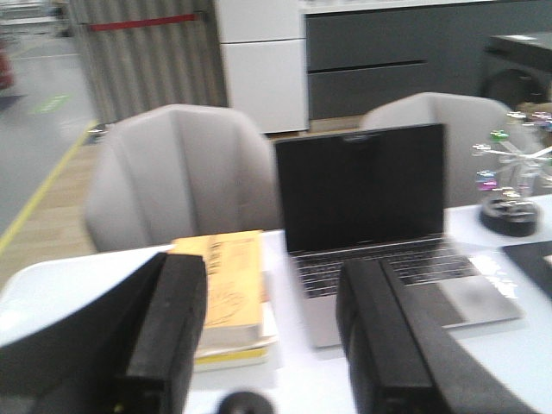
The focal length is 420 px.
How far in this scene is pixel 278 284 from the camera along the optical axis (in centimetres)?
69.2

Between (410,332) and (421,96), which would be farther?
(421,96)

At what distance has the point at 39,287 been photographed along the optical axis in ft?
2.338

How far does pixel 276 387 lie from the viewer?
524mm

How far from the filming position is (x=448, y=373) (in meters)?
0.072

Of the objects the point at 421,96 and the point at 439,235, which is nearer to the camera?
the point at 439,235

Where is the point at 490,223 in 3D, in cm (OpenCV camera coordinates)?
(39.8, 6.7, 79.4)

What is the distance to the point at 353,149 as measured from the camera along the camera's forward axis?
2.316 feet

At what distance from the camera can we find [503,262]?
71.2cm

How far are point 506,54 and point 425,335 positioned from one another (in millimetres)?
2355

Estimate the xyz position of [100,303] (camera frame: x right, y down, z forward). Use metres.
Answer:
(-0.035, 0.023, 0.085)

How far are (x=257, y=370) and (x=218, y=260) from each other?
0.562ft

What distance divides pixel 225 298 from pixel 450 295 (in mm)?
335

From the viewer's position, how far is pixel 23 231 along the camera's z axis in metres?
2.373

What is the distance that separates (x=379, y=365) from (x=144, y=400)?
0.042 meters

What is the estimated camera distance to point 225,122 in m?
1.040

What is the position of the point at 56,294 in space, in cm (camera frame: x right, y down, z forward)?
(-35.9, 17.4, 69.5)

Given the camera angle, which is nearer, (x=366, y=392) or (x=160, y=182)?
(x=366, y=392)

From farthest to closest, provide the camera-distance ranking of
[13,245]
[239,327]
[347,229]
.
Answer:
[13,245] > [347,229] > [239,327]

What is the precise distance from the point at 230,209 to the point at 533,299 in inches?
26.64

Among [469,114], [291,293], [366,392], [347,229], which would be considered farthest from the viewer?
[469,114]

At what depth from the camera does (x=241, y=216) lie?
42.43 inches
